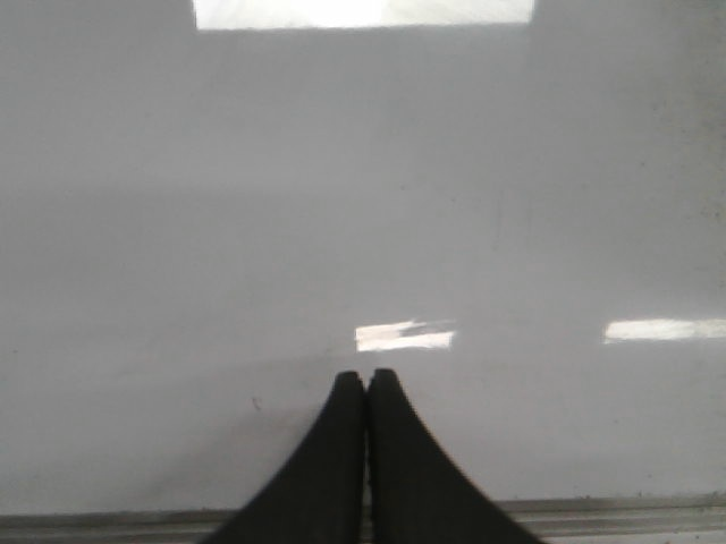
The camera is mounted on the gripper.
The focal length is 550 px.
### At what distance from the camera does pixel (556, 159) appear? (Unit: centimeters)
16.1

### Can you estimate how far pixel (418, 239) is from pixel (560, 255)? (Unit: centimeters)
4.2

### camera to pixel (480, 372) distance pls
(Unit: centimeters)
16.1

### camera to pixel (560, 255) distance pls
(Unit: centimeters)
16.1

### Would pixel (554, 169) be more than 8 cm from the camera in this shot?
yes

### Let me know the depth of pixel (98, 258). (Unit: centimeters)
15.6

